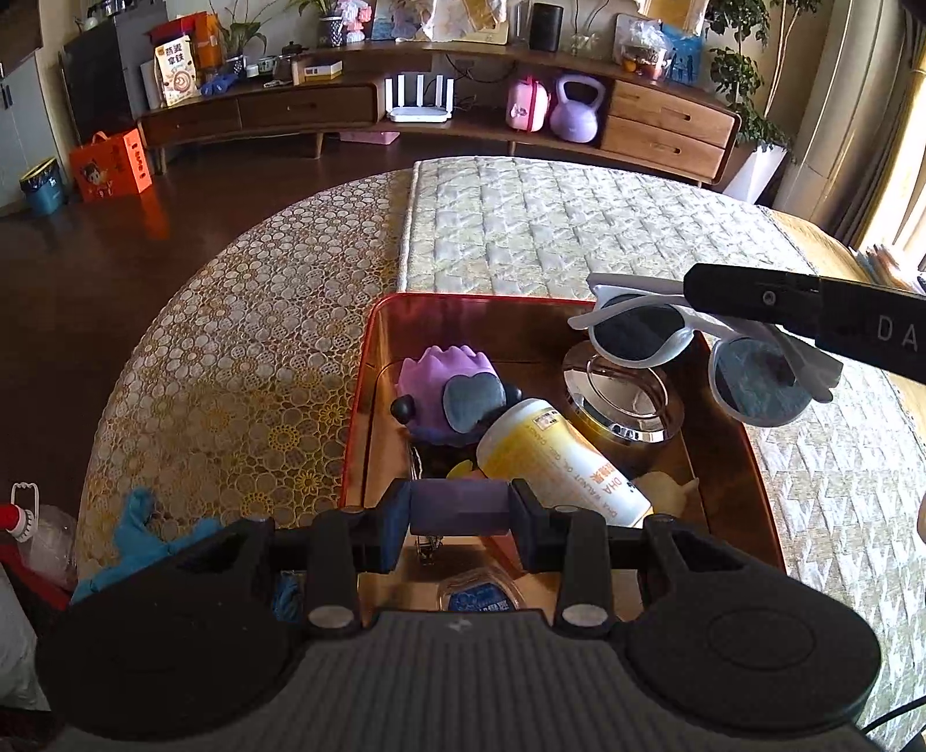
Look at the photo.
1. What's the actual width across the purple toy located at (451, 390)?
2.0in
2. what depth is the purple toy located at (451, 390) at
7.4in
